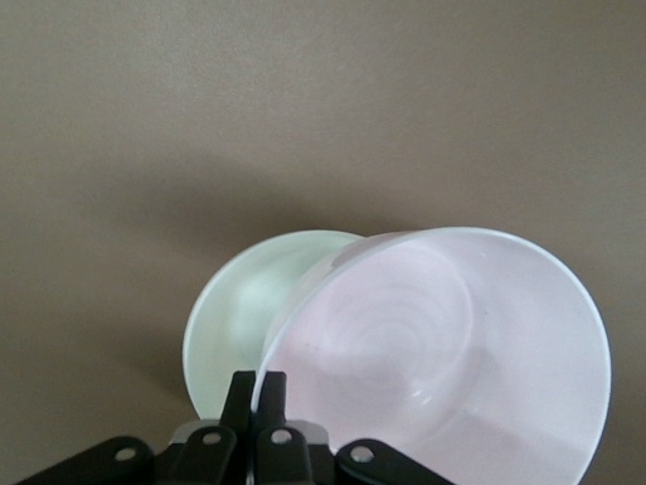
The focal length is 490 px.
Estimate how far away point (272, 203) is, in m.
0.25
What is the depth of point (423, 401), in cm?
21.1
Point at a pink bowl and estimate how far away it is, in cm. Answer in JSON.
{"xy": [448, 349], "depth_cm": 20.8}
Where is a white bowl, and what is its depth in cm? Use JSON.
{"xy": [241, 311], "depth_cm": 23.5}
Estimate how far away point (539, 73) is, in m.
0.24
